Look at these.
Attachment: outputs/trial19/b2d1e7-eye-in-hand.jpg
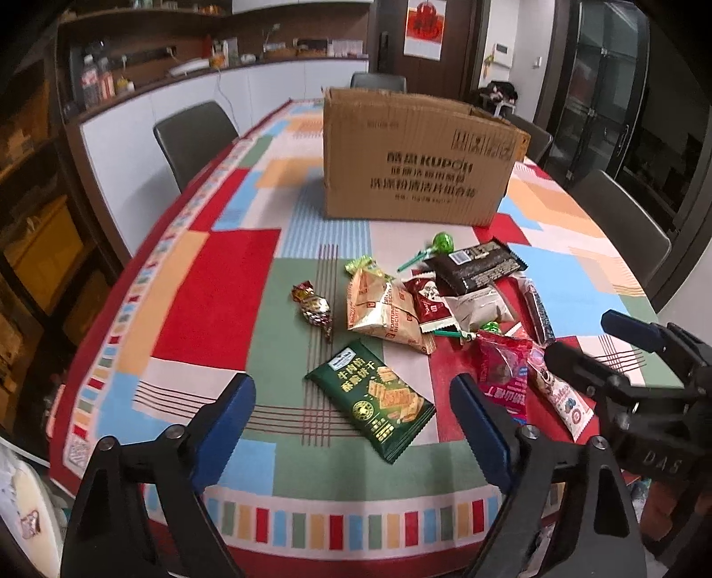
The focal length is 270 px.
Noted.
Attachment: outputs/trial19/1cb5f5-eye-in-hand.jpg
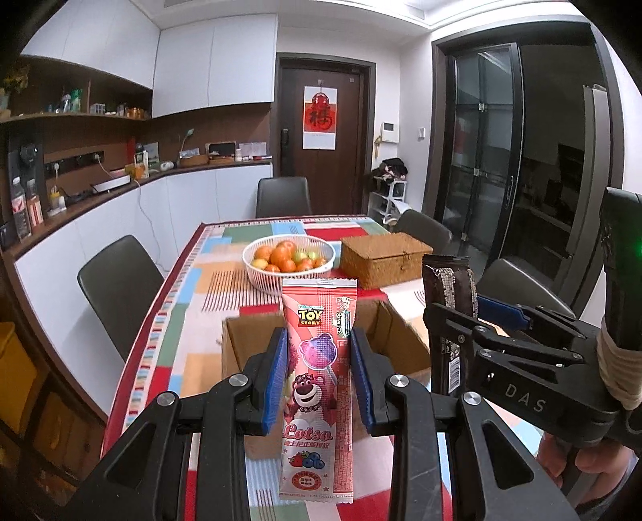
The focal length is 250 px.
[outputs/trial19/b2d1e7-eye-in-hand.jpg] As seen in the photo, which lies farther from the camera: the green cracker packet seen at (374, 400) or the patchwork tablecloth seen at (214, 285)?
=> patchwork tablecloth
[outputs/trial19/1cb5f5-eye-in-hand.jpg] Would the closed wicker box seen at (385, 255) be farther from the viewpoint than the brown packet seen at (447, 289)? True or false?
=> True
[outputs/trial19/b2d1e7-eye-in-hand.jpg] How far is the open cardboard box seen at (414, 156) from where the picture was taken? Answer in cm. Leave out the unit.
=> 26.4
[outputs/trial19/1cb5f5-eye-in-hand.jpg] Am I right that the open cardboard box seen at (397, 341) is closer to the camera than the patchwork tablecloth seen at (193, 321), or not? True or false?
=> True
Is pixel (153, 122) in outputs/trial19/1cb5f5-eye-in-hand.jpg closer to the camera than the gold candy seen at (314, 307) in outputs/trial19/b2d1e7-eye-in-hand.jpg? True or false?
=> False
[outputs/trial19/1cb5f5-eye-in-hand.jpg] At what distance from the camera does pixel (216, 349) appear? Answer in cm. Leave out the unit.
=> 44.4
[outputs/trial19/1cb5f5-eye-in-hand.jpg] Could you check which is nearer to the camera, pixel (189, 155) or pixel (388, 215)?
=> pixel (189, 155)
